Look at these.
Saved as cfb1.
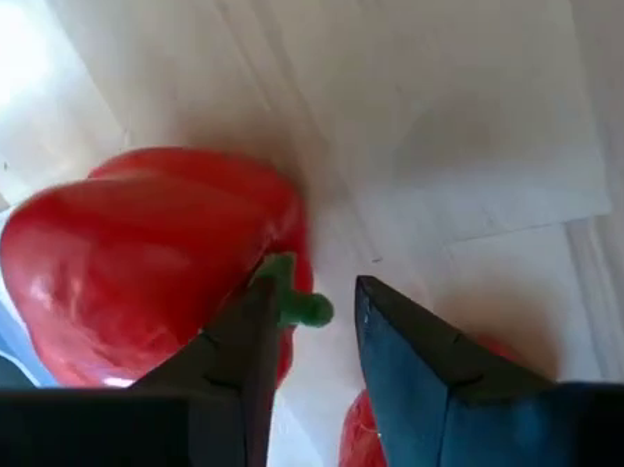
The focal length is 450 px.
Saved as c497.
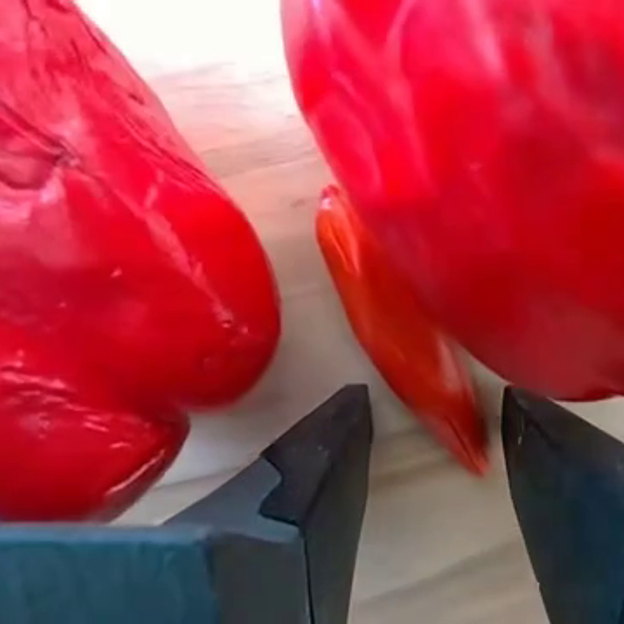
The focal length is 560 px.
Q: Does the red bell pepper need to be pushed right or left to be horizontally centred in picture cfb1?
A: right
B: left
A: A: right
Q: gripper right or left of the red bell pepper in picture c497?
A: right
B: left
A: A: right
